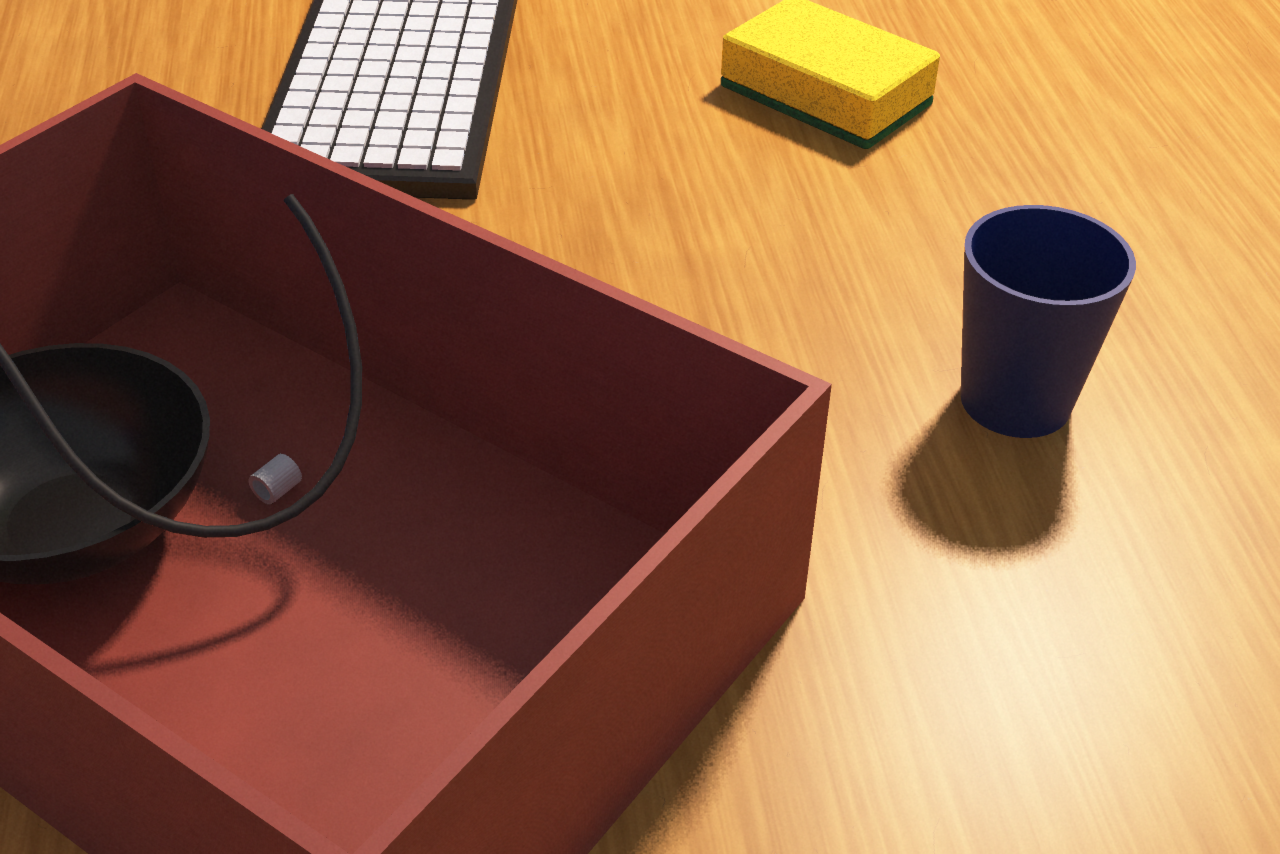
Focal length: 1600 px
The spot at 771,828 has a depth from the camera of 59 centimetres.
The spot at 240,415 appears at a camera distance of 75 centimetres.
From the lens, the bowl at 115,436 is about 72 centimetres away.
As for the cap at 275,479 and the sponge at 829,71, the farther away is the sponge.
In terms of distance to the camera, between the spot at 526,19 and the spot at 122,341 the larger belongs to the spot at 526,19.
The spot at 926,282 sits 84 centimetres from the camera.
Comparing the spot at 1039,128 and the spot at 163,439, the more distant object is the spot at 1039,128.
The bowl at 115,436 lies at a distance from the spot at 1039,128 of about 56 centimetres.
